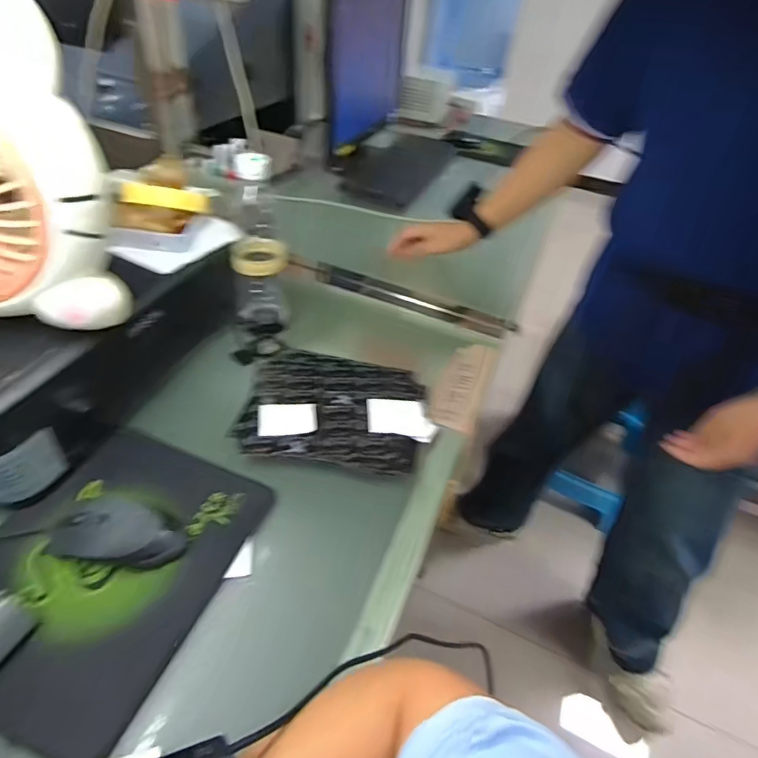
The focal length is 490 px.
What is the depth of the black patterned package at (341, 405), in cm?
57.5
